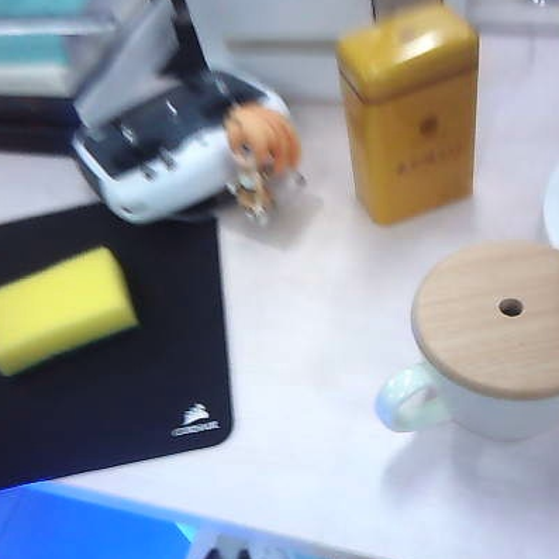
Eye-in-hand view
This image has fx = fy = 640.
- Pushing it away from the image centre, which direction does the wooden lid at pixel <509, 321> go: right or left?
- right
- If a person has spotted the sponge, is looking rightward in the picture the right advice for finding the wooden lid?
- yes
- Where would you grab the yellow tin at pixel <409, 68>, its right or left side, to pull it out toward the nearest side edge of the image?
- right
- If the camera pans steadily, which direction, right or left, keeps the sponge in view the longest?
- left
